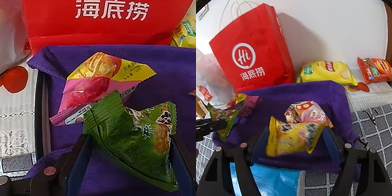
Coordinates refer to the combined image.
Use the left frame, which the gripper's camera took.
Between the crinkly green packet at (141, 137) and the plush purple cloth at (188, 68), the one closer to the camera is the crinkly green packet.
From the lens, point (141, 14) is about 204 millimetres away.
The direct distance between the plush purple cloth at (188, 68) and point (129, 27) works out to 129 millimetres.
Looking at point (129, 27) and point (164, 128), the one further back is point (129, 27).
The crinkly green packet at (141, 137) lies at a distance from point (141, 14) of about 175 millimetres.
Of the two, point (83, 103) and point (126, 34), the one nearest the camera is point (83, 103).
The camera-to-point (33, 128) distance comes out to 197 millimetres.
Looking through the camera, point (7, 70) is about 241 millimetres away.
